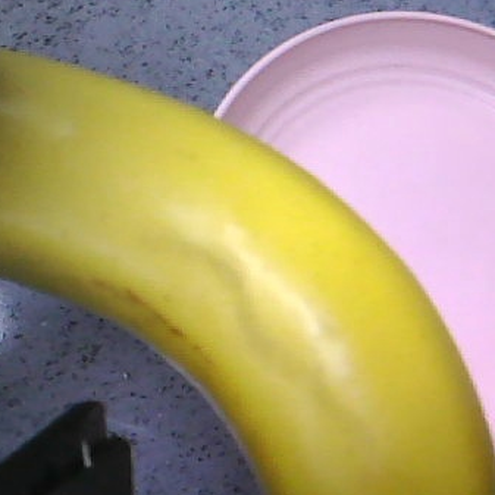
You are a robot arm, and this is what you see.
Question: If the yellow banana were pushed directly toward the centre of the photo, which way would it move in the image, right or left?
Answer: Right.

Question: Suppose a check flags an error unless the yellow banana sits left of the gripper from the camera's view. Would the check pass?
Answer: Yes.

